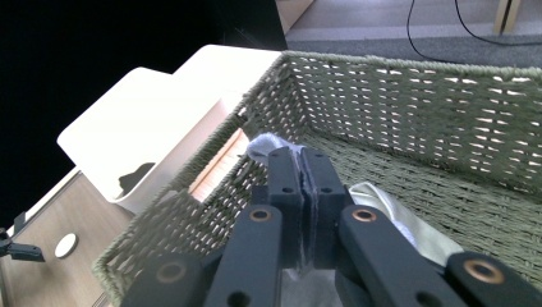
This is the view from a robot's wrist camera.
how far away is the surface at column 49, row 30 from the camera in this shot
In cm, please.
Roughly 104.4 cm.
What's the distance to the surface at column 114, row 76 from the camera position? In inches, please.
Roughly 49.4 in.
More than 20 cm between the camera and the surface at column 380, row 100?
Yes.
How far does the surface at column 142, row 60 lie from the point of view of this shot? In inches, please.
Roughly 52.2 in.
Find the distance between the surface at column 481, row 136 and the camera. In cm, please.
Roughly 22.1 cm.
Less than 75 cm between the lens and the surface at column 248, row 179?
Yes.
